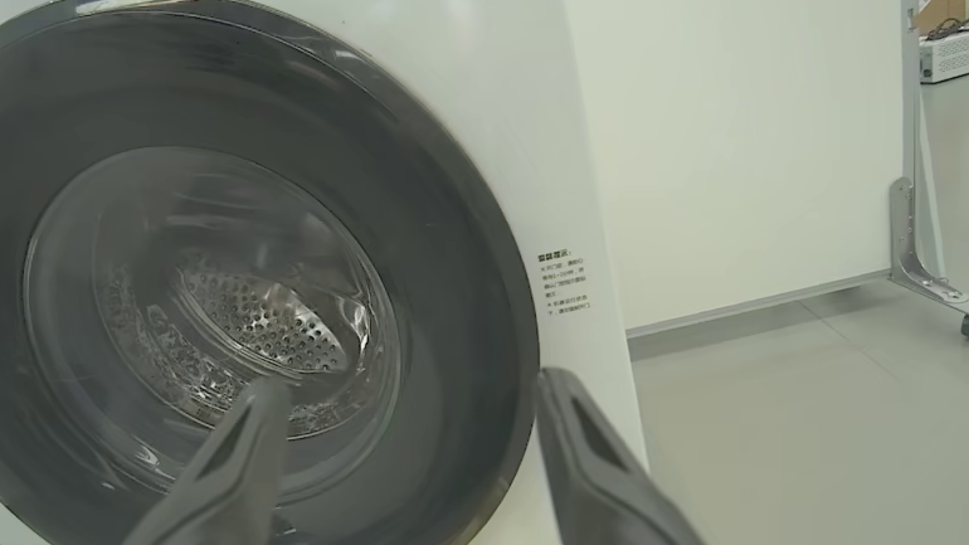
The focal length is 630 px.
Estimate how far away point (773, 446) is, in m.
0.871
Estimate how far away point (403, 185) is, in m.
0.381
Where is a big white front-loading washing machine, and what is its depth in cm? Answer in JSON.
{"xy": [161, 121], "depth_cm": 39.4}
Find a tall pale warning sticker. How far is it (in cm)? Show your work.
Position in the image: (564, 282)
Edge pixels: (559, 249), (567, 314)
Apparent size = √((567 − 559)² + (314 − 249)²) = 65 px
Physical size ≈ 4.6 cm
Depth = focal length × physical size ÷ apparent size = 630 × 4.6 ÷ 65 = 44.6 cm
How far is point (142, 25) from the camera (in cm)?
35.5
